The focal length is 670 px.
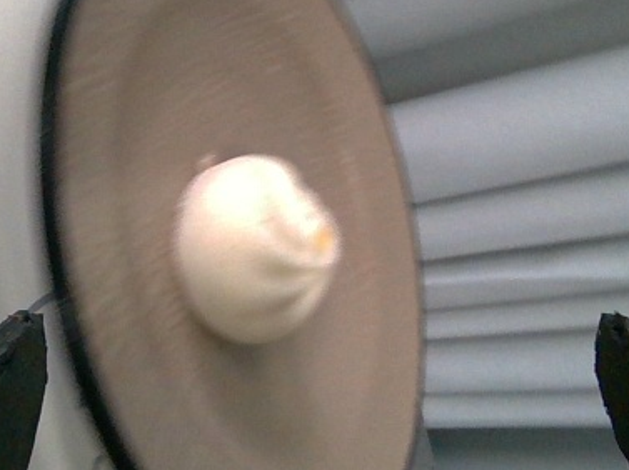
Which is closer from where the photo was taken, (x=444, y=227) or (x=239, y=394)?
(x=239, y=394)

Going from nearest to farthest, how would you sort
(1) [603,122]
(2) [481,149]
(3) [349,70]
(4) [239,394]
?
(4) [239,394], (3) [349,70], (1) [603,122], (2) [481,149]

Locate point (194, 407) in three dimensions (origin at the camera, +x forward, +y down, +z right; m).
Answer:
(0.179, 0.046, -0.032)

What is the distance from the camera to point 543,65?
40.7cm

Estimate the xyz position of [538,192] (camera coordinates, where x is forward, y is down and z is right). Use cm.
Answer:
(38.6, -2.5, 12.5)

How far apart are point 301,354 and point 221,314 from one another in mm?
72

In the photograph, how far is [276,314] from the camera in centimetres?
19.1

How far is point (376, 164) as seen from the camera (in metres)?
0.31

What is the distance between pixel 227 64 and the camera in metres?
0.23

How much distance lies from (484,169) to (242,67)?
0.647 feet

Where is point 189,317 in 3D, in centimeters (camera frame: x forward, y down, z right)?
(18.8, 2.3, -3.6)

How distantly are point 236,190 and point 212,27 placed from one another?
0.223 ft

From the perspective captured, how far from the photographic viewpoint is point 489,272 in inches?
16.03

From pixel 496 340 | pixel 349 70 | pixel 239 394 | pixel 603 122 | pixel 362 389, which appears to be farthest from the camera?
pixel 496 340

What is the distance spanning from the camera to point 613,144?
362mm

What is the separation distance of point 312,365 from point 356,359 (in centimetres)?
2.7

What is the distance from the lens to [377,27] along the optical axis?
410 millimetres

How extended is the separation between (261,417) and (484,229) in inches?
9.09

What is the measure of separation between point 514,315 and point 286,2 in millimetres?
248

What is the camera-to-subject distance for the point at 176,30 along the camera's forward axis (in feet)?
0.66

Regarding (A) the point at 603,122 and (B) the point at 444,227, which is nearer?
(A) the point at 603,122

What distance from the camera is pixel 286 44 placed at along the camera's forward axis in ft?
0.85
